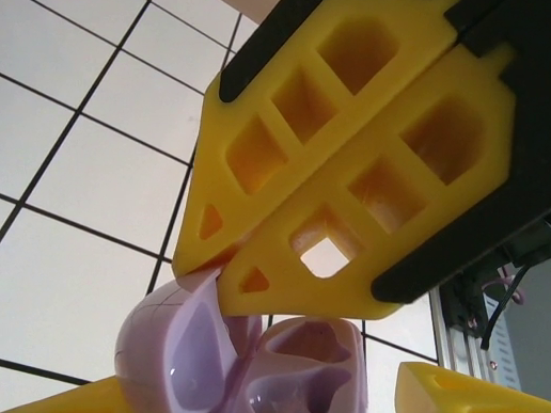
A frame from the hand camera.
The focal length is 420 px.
Euclidean distance the spot at 29,359 to the lilac case at 294,407: 23.7 cm
the lilac case at 294,407 camera depth: 6.4 cm
the spot at 207,355 / the spot at 507,375 distance: 51.9 cm
